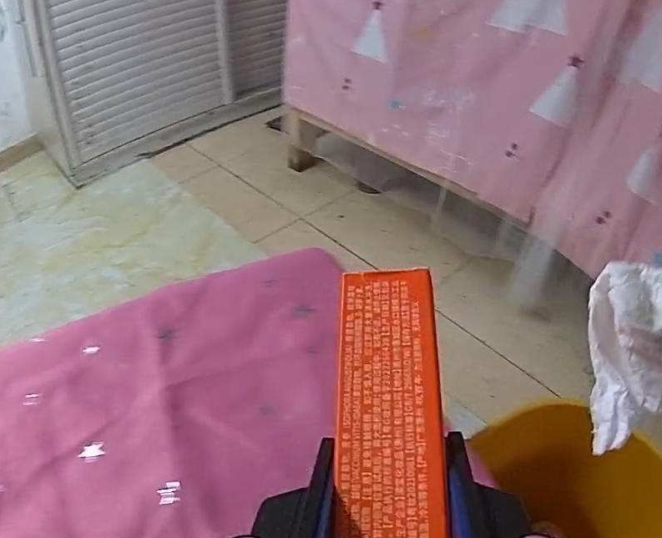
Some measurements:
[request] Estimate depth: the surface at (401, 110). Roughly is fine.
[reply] 5 feet
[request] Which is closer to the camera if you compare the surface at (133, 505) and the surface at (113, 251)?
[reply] the surface at (133, 505)
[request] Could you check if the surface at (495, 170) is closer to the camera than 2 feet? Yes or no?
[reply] no
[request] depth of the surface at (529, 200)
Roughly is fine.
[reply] 4 feet
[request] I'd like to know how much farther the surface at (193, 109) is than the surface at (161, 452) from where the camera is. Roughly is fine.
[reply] 6 feet
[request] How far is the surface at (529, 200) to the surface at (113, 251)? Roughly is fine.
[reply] 4 feet
